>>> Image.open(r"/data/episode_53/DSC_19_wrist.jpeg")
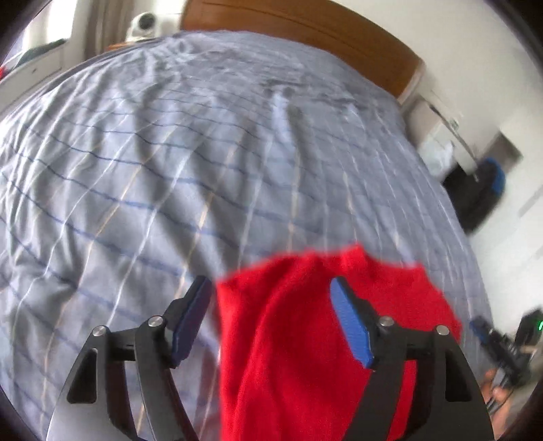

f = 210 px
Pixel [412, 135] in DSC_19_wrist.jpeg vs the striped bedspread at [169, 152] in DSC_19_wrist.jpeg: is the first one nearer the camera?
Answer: No
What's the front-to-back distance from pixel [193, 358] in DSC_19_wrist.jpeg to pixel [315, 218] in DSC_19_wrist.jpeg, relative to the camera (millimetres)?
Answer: 127 millimetres
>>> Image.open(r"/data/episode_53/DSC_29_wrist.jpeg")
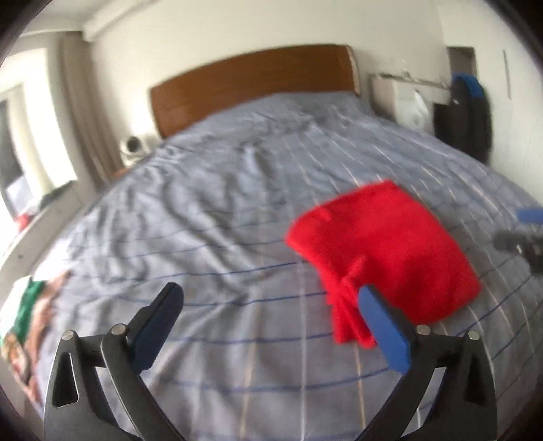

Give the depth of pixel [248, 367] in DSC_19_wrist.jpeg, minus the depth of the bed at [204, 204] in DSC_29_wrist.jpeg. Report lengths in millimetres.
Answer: -300 millimetres
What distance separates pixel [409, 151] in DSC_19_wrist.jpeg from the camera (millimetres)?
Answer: 648 millimetres
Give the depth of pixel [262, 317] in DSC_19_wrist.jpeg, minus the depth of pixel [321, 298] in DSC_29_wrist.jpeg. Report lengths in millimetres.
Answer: -55 millimetres
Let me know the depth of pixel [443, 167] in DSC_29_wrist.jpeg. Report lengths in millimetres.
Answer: 376 millimetres
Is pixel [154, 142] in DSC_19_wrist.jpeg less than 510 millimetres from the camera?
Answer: Yes
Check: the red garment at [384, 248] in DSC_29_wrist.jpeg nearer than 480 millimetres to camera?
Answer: Yes
